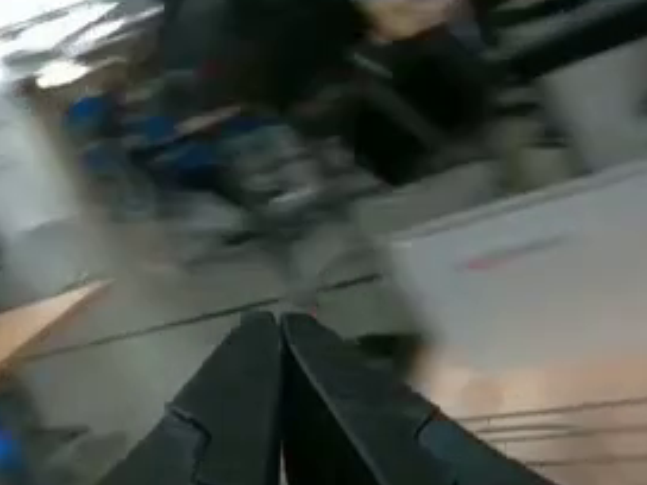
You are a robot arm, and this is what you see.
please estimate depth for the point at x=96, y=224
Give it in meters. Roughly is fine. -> 4.09 meters
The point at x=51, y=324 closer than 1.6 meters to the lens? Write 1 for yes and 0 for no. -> 0
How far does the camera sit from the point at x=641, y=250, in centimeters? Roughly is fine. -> 48 centimeters
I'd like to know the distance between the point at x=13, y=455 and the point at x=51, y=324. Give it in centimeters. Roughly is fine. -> 44 centimeters
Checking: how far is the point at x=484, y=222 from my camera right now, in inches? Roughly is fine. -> 20 inches
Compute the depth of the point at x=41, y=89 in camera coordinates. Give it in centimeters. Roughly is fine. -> 393 centimeters
